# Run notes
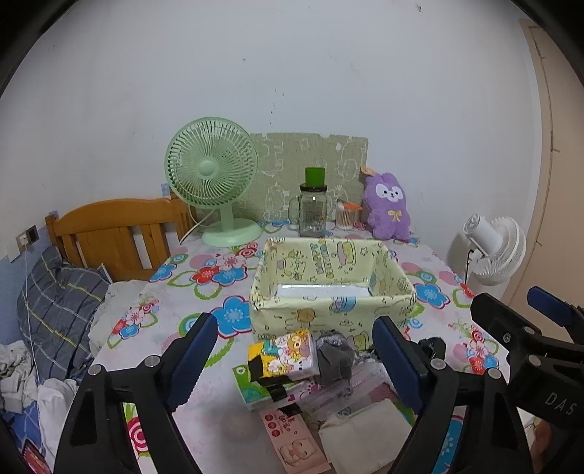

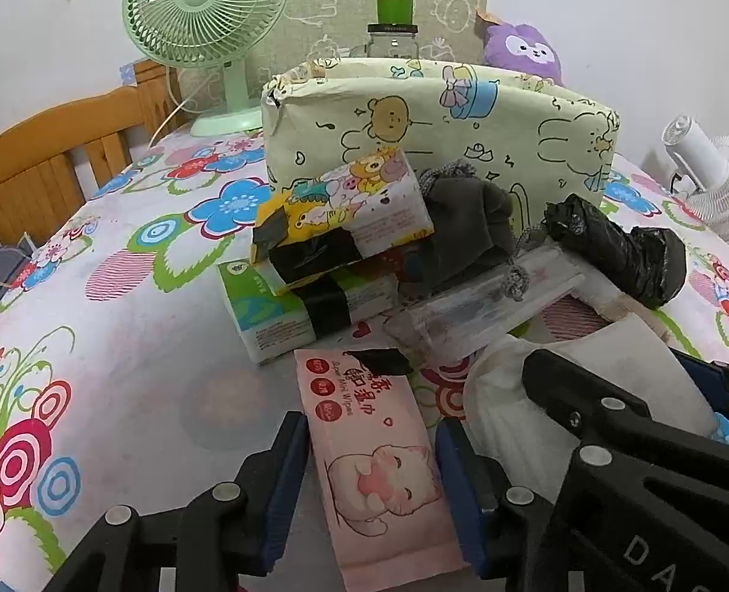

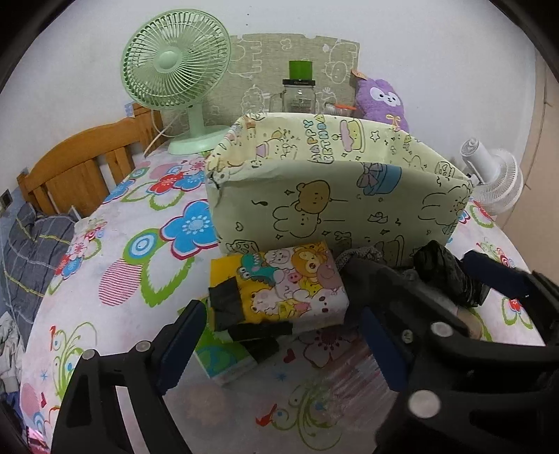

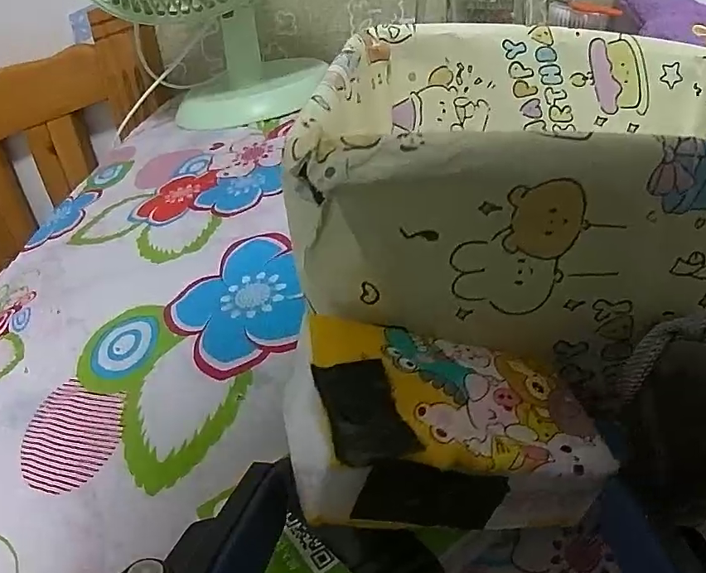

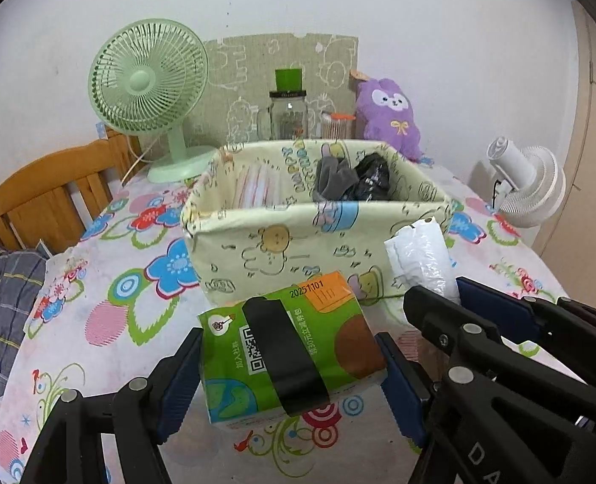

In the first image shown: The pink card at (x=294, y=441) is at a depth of 17 centimetres.
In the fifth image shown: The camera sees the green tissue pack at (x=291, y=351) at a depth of 10 centimetres.
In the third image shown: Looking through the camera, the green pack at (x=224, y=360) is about 11 centimetres away.
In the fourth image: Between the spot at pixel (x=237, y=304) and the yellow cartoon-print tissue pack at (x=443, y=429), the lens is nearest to the yellow cartoon-print tissue pack at (x=443, y=429).
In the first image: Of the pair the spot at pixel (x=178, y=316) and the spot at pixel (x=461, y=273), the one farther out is the spot at pixel (x=461, y=273).
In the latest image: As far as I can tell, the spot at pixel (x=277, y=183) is 27 centimetres from the camera.
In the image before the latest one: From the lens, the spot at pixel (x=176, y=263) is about 27 centimetres away.
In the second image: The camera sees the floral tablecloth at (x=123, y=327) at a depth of 18 centimetres.
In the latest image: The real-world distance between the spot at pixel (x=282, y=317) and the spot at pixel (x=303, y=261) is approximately 8 centimetres.
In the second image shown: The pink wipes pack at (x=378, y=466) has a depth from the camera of 11 centimetres.
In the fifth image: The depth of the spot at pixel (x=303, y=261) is 18 centimetres.
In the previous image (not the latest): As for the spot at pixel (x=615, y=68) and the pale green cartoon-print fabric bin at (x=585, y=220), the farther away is the spot at pixel (x=615, y=68).
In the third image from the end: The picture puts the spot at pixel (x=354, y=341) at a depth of 14 centimetres.
